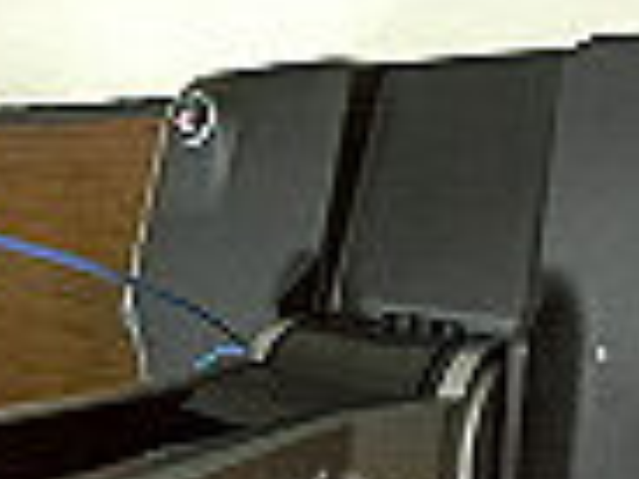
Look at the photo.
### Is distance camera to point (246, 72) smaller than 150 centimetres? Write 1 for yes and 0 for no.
1

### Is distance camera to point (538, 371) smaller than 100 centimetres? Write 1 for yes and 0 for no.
1

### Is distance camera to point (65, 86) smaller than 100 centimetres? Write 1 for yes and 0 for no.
0

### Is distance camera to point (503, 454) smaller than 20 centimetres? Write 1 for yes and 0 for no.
0

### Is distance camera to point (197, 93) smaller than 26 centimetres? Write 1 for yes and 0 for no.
0

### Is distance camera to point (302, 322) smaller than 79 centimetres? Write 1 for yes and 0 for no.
1

